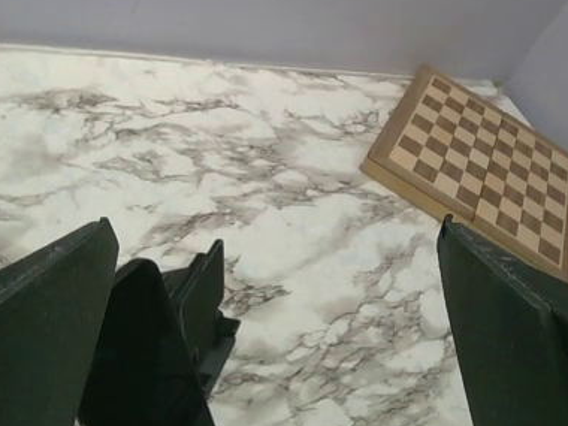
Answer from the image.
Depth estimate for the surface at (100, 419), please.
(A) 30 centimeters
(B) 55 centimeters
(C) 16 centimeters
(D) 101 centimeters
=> A
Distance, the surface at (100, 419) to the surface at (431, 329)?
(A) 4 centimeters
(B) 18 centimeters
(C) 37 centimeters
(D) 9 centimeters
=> C
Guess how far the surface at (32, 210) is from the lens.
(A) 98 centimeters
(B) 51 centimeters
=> B
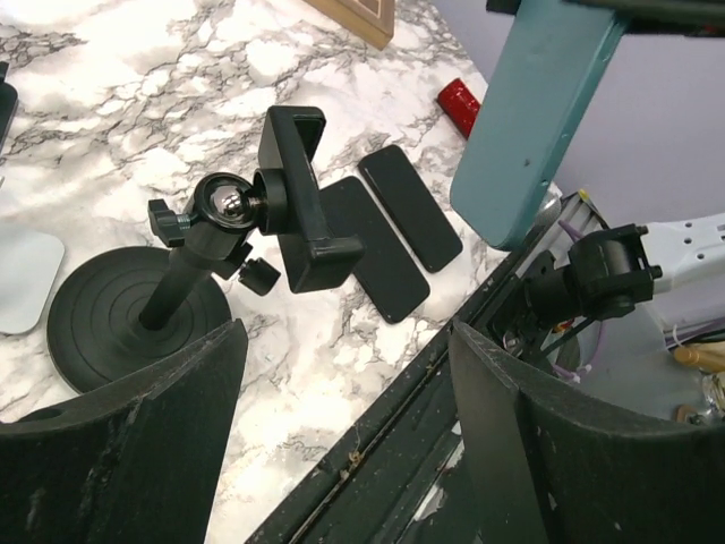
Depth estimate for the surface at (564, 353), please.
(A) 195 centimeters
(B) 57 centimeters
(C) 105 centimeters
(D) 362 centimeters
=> B
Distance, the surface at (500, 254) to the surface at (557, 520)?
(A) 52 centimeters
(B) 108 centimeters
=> A
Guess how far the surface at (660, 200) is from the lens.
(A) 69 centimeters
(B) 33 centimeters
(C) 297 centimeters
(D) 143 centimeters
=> A
